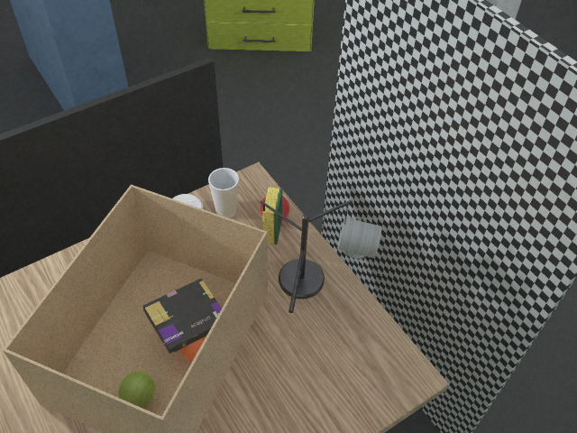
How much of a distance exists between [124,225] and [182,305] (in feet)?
0.682

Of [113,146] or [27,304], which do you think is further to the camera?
[113,146]

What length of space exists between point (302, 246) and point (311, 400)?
30.4 cm

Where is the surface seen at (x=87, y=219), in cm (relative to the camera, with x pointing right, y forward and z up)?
(-55.5, 176.8, -0.9)

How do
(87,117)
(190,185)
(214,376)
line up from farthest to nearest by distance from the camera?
(190,185), (87,117), (214,376)

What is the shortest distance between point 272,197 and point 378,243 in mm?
243

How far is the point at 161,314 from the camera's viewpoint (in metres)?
1.240

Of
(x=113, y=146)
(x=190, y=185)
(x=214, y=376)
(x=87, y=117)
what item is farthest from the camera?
(x=190, y=185)

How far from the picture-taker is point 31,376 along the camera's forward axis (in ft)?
3.607

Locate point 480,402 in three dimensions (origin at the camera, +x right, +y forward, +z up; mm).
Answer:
(506, 1685, -491)

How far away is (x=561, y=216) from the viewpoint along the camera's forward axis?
1.154m

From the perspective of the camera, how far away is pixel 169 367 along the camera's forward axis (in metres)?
1.271

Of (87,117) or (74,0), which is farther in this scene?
(74,0)

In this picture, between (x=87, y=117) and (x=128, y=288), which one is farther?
(x=87, y=117)

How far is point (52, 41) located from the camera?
91.81 inches

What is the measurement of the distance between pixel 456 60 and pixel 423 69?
0.104 m

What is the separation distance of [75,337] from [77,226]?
570mm

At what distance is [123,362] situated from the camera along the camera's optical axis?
1276 millimetres

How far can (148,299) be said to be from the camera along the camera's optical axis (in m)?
1.370

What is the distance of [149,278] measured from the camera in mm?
1404

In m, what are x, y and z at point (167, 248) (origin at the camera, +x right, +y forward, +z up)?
(-0.268, 1.409, -0.071)

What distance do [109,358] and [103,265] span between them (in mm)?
187

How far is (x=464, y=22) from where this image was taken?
3.786 feet
